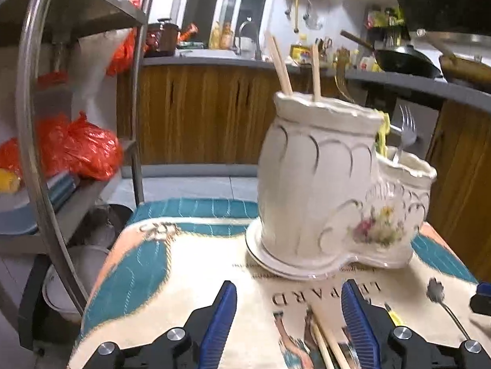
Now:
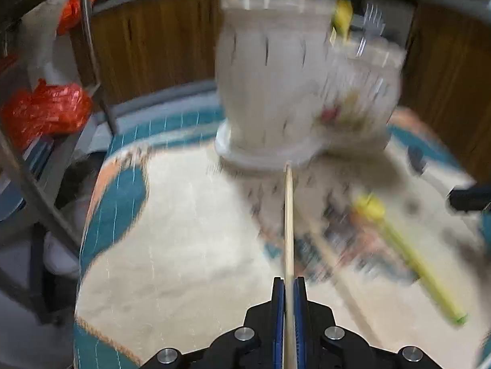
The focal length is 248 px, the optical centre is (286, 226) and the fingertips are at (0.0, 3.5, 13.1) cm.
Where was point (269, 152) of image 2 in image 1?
[300, 260]
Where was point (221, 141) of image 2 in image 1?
[252, 237]
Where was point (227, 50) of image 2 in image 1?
[276, 148]
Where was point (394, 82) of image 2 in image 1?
[425, 197]
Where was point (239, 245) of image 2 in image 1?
[256, 349]
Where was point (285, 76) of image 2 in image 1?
[330, 186]
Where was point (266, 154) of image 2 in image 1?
[297, 261]
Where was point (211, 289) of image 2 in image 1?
out of view
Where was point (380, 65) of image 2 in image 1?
[416, 180]
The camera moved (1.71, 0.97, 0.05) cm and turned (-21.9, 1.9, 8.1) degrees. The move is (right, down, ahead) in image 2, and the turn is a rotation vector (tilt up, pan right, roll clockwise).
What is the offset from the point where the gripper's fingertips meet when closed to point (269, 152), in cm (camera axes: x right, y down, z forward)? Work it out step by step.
Same point in image 1: (300, 260)
Lens distortion: small
With the camera's turn undone = (300, 260) rotated by (21.9, -1.9, -8.1) degrees = (290, 162)
Shift in x = 290 - 269 = 21 px
Pixels from centre = 290 - 286 = 4 px
Depth = (focal length * move right - pixels from centre * move ahead) / shift = (248 * 1.71 - 4 * 0.05) / 21 = (424.08 - 0.2) / 21 = 423.88 / 21 = 20.2 cm
Right of the camera ≈ -1.4 cm
Down from the camera ≈ -6.2 cm
Offset = (right, down, depth) - fingertips = (-1.4, -6.2, 20.2) - (0.0, 3.5, 13.1) = (-1.4, -9.7, 7.1) cm
Is that point where the fingertips would close? no
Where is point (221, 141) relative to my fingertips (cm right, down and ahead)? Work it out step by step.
Same point in image 1: (252, 237)
Lens distortion: too large to triangulate
Depth ≈ 22.1 cm
Right of the camera ≈ -6.3 cm
Down from the camera ≈ -8.2 cm
Offset = (right, down, depth) - fingertips = (-6.3, -8.2, 22.1) - (0.0, 3.5, 13.1) = (-6.3, -11.7, 9.0) cm
Is that point where the fingertips would close? no
